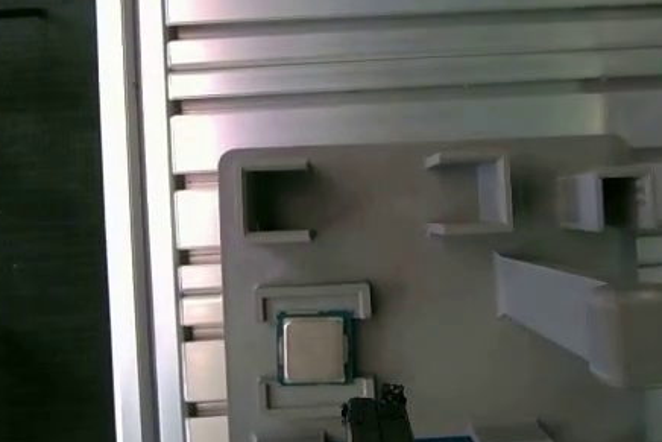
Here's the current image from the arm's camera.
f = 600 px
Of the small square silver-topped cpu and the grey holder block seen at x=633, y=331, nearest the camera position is the grey holder block.
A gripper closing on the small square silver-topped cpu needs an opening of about 3.5 cm.
